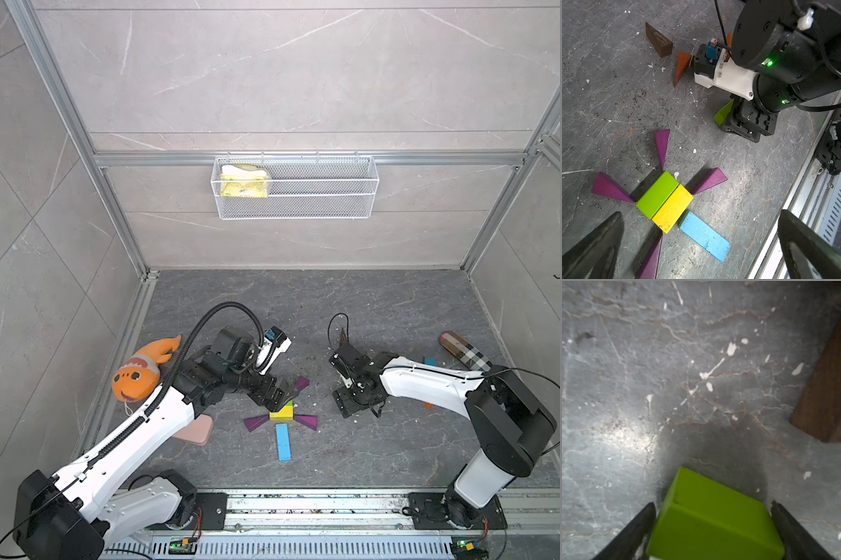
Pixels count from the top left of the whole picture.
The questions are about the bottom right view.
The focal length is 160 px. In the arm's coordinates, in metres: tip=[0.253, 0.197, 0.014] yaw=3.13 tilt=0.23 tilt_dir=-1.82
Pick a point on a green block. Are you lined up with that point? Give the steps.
Green block: pixel (714, 522)
Spot straight below the gripper: (717, 509)
Offset right in the picture ≈ -0.003 m
Offset up in the picture ≈ 0.015 m, after correcting for the viewing angle (in raw pixels, the point is below the landing spot)
Picture right, in the arm's axes = (cos(yaw), sin(yaw)) = (cos(3.13), sin(3.13)) = (-1.000, 0.012)
Picture up, in the arm's axes = (-sin(yaw), cos(yaw)) = (-0.012, -1.000)
Move = offset right × picture right + offset up × picture up = -0.003 × (-1.000, 0.012) + 0.015 × (-0.012, -1.000) = (0.003, -0.015) m
New position = tip + move = (0.253, 0.197) + (0.003, -0.015) = (0.256, 0.182) m
Distance to move = √(0.003² + (-0.015)²) = 0.015 m
Lined up (within 0.02 m)? 0.015 < 0.02, so yes
